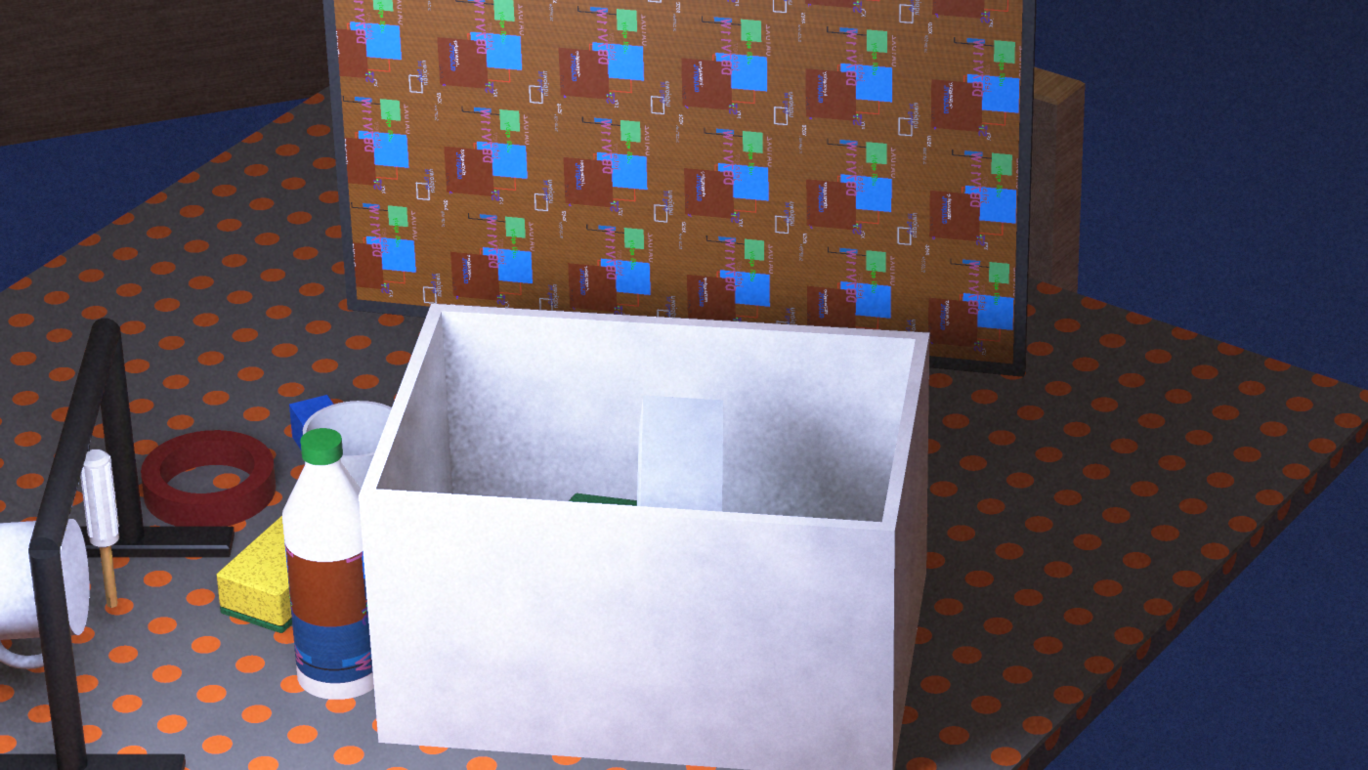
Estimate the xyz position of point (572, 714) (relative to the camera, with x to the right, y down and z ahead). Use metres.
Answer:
(-0.081, 0.240, 2.909)

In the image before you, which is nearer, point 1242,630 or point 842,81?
point 842,81

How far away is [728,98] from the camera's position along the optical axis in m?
3.03

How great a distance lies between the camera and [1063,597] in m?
3.08

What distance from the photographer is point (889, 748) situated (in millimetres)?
2884

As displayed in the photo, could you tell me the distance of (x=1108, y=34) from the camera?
5.70 m

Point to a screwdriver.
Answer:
(101,514)

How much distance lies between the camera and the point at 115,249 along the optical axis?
355.4cm

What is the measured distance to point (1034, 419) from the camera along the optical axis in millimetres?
3292

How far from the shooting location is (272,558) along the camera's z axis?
10.117 ft

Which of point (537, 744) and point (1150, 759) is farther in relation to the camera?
point (1150, 759)

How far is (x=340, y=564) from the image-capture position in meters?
2.93

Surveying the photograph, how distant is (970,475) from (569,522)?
0.52m

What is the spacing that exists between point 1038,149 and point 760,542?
1.53m

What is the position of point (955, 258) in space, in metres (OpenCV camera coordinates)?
(0.207, -0.097, 3.061)

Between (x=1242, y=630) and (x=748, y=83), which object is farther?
(x=1242, y=630)

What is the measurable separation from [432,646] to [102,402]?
0.37 meters

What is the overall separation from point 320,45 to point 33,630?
2.75 meters
